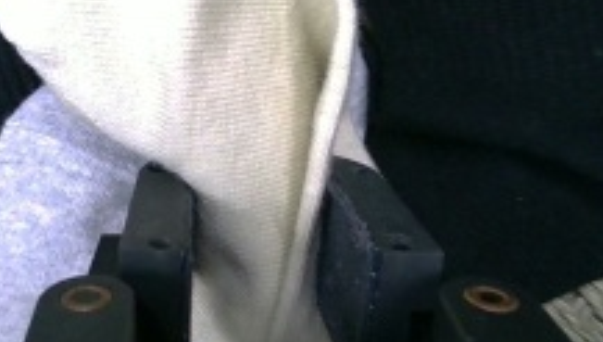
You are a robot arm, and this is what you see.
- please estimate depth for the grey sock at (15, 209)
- 122 mm
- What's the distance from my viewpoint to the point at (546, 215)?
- 154 mm
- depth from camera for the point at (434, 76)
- 145 mm
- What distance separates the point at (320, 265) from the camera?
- 95 mm
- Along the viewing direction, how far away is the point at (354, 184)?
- 93 mm
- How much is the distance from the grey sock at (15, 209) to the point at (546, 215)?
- 123 mm
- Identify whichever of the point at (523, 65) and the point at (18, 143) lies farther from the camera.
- the point at (523, 65)
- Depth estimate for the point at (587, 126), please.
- 147 mm
